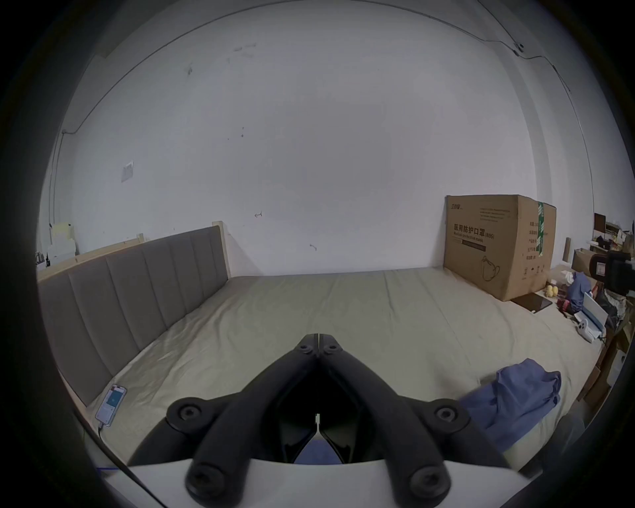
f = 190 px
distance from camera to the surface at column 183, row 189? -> 107.5 cm
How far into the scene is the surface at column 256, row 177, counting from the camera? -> 105.9 cm
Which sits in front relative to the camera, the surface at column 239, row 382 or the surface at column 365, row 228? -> the surface at column 239, row 382
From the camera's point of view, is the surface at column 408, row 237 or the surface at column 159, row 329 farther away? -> the surface at column 408, row 237
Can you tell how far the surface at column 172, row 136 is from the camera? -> 97.5 cm
